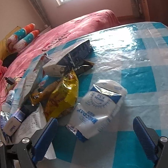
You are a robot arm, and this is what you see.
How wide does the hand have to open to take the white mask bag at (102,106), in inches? Best guess: 2.0 in.
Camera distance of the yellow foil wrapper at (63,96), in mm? About 151 mm from the camera.
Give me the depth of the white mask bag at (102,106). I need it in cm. I'd say 13.2 cm.
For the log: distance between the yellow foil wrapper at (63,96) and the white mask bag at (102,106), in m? Just about 0.061 m.
